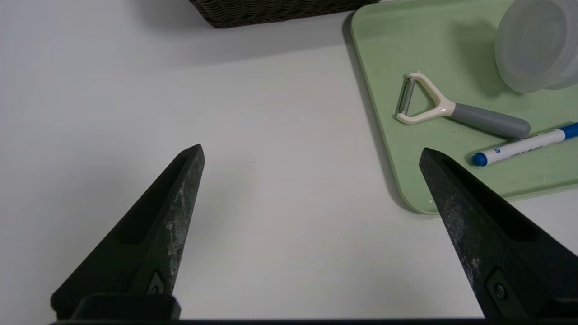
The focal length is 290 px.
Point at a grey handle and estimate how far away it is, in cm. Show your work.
Pixel: (494, 122)
Edges: (453, 112), (529, 132)
Apparent size = sqrt((529 - 453)^2 + (132 - 112)^2) = 79 px
True size ≈ 8.2 cm
Depth = focal length * true size / apparent size = 290 * 8.2 / 79 = 30.1 cm
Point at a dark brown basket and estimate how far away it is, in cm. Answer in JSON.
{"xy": [226, 12], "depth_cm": 32.8}
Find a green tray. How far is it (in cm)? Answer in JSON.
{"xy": [430, 36], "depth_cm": 36.9}
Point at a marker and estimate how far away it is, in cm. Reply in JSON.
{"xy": [484, 158], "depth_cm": 30.9}
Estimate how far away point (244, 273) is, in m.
0.285
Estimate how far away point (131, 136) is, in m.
0.321
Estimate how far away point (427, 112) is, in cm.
32.8
